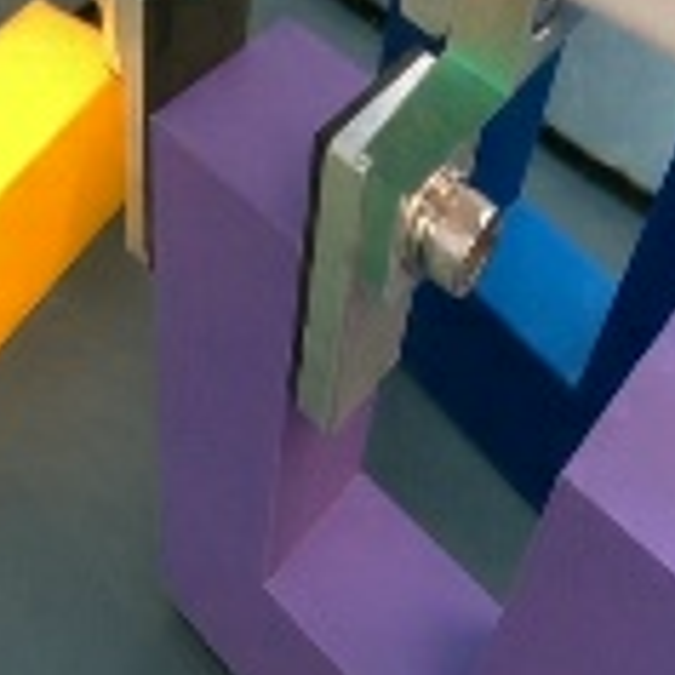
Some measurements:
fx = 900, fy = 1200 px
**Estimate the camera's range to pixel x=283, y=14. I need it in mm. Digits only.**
342

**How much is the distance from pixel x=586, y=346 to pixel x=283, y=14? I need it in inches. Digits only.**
6.6

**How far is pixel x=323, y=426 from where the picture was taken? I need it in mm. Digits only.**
144

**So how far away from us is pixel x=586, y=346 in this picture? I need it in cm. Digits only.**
22.5

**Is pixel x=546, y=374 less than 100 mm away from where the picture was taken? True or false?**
false

